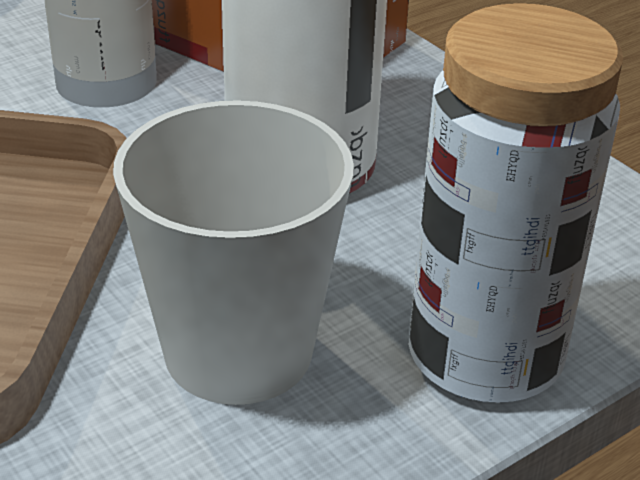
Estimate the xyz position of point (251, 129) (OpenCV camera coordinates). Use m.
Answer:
(-0.025, -0.041, 0.432)

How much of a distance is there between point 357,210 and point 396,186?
0.03 m

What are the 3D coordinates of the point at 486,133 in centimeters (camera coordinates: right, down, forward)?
(5.1, -3.3, 36.1)

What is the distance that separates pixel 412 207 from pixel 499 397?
12.8 centimetres

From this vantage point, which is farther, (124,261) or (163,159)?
(124,261)

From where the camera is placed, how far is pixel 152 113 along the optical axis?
58.4cm

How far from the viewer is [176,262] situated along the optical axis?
381 mm

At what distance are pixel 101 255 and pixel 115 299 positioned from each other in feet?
0.08

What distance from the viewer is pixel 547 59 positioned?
360 millimetres

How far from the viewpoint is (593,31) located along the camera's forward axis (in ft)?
1.23

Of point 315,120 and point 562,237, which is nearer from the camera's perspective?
point 562,237

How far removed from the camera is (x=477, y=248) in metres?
0.39

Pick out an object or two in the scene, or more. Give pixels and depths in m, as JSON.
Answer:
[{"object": "jar", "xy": [511, 197], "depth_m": 0.370}]

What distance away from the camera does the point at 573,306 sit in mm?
415

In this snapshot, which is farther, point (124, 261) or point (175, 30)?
point (175, 30)

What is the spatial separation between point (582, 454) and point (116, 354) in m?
0.18

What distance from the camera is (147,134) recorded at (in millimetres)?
414

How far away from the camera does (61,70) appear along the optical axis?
0.58m
